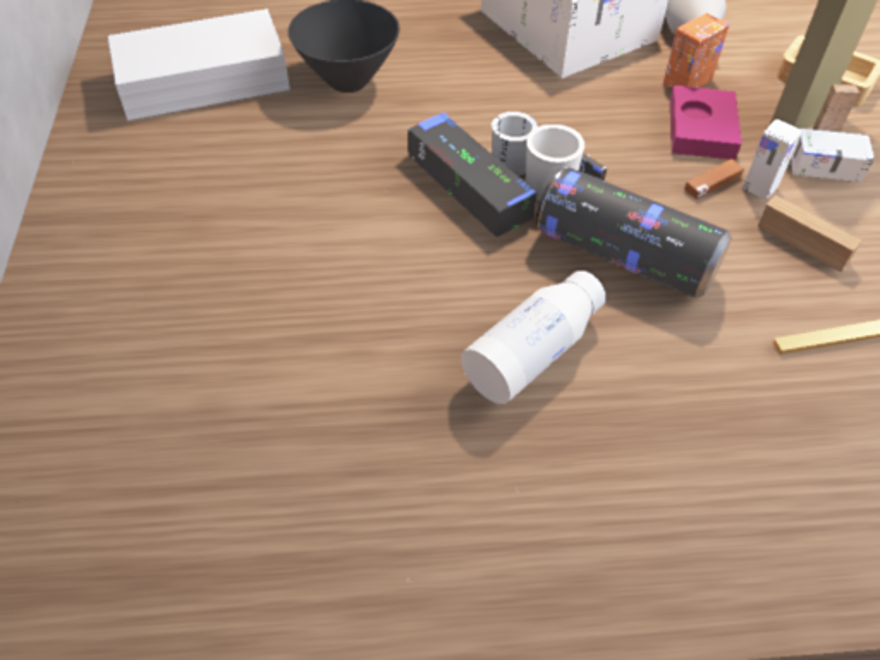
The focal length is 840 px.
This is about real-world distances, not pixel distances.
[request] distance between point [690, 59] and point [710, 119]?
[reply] 6.3 centimeters
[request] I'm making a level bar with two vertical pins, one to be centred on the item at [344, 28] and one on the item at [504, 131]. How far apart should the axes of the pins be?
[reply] 18.3 centimeters
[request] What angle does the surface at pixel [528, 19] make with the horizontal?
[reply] 90°
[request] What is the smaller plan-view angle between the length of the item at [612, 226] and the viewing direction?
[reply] 59°
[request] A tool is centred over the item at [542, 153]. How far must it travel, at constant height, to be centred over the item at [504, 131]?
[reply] 4.1 centimeters
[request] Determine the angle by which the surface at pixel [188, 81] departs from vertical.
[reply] 1°
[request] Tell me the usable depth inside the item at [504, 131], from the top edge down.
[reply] 3.5 centimeters
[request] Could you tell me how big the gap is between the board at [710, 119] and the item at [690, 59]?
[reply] 0.8 centimeters
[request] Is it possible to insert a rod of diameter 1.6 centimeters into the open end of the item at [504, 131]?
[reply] Yes
